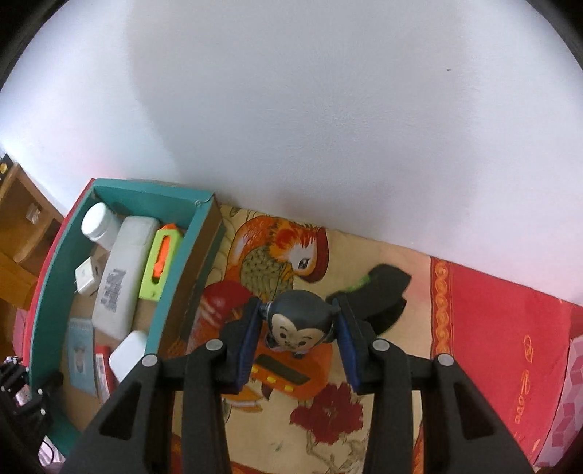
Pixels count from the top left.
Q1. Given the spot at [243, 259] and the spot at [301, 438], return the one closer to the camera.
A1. the spot at [301, 438]

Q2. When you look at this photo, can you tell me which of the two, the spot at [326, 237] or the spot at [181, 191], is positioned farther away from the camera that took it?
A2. the spot at [326, 237]

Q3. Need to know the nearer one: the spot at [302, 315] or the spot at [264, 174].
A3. the spot at [302, 315]

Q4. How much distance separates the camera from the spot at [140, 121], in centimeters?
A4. 14.4 cm

